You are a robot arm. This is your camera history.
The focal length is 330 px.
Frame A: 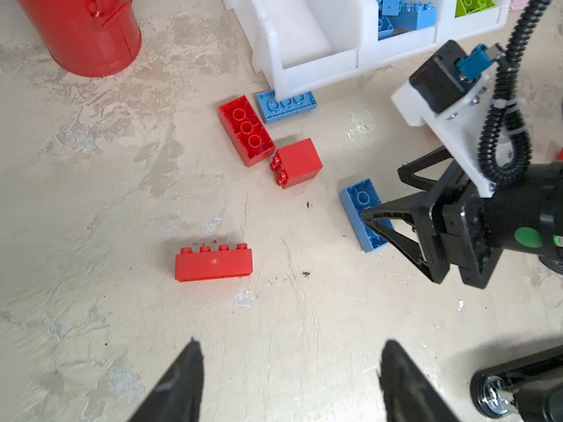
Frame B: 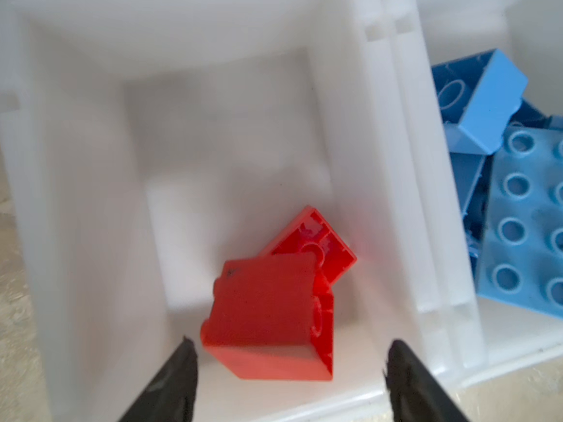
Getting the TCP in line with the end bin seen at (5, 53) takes 8 centimetres to the left and 7 centimetres up.
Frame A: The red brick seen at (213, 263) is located 19 centimetres from the end effector's fingertips.
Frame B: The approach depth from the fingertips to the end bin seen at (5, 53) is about 4 centimetres.
